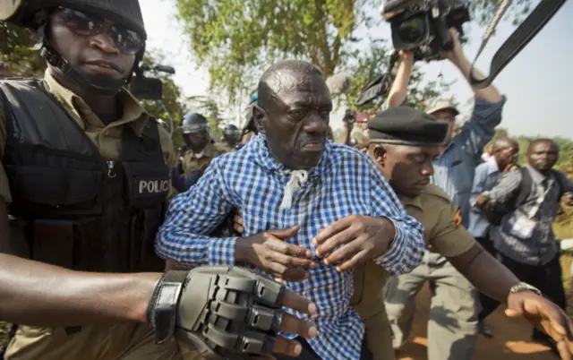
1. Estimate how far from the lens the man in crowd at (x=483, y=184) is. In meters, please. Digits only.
3.29
